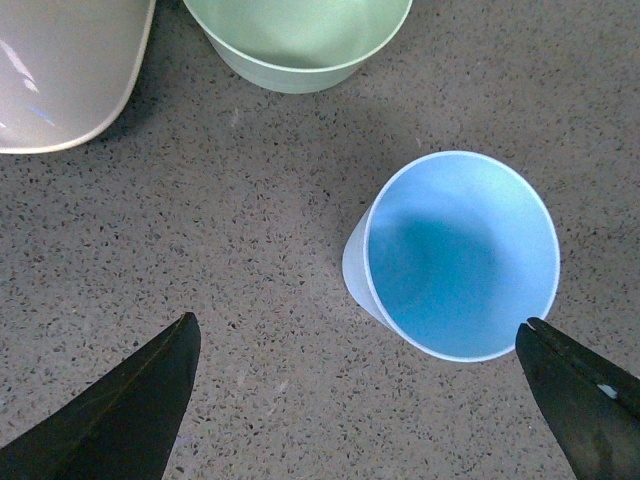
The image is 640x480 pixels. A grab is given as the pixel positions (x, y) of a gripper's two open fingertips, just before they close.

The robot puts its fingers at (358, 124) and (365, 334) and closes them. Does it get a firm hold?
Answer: No

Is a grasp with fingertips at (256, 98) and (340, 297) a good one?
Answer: No

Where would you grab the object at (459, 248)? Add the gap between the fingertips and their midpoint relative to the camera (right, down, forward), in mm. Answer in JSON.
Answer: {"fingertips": [[370, 191], [411, 353]], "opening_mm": 90, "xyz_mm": [38, 14, 216]}

